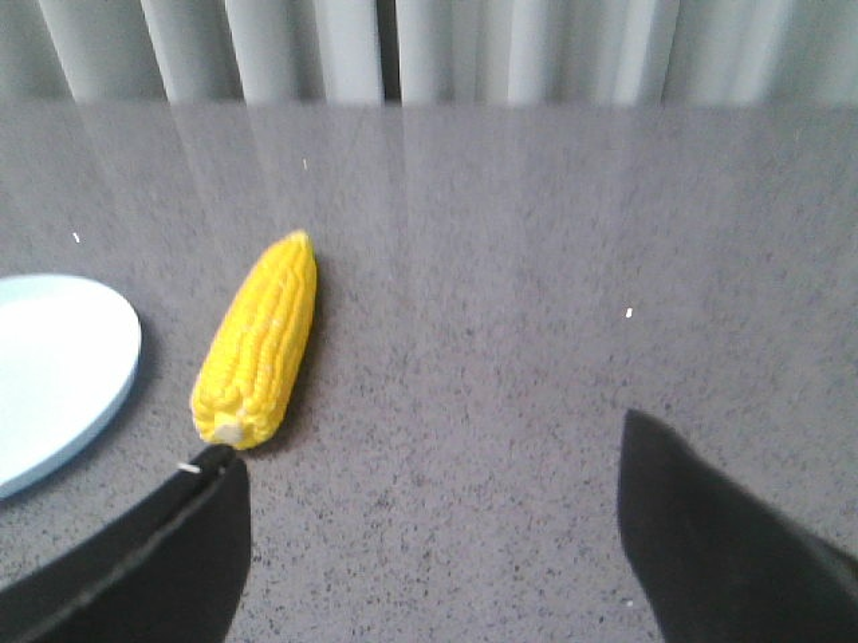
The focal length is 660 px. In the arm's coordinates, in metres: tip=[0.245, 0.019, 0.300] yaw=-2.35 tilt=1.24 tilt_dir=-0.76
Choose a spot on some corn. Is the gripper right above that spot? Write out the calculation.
Corn: at (243, 389)
Going straight down, the gripper lands: below the image
Offset right in the image ~ -0.104 m
Offset up in the image ~ 0.162 m
Image right, in the arm's axes = (cos(yaw), sin(yaw)) = (cos(-2.35), sin(-2.35)) = (-0.703, -0.711)
Image up, in the arm's axes = (-sin(yaw), cos(yaw)) = (0.711, -0.703)
Move = offset right * image right + offset up * image up = -0.104 * (-0.703, -0.711) + 0.162 * (0.711, -0.703) = (0.188, -0.040) m
New position = tip + move = (0.245, 0.019) + (0.188, -0.040) = (0.433, -0.021) m
Length of the move = sqrt(0.188**2 + (-0.040)**2) = 0.192 m
Lined up (within 0.02 m)? 0.192 >= 0.02, so no
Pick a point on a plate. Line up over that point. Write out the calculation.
Plate: at (70, 331)
Going straight down, the gripper lands: below the image
Offset right in the image ~ -0.245 m
Offset up in the image ~ 0.254 m
Image right, in the arm's axes = (cos(yaw), sin(yaw)) = (cos(-2.35), sin(-2.35)) = (-0.703, -0.711)
Image up, in the arm's axes = (-sin(yaw), cos(yaw)) = (0.711, -0.703)
Move = offset right * image right + offset up * image up = -0.245 * (-0.703, -0.711) + 0.254 * (0.711, -0.703) = (0.353, -0.004) m
New position = tip + move = (0.245, 0.019) + (0.353, -0.004) = (0.598, 0.015) m
Length of the move = sqrt(0.353**2 + (-0.004)**2) = 0.353 m
Already lined up (within 0.02 m)? 0.353 >= 0.02, so no
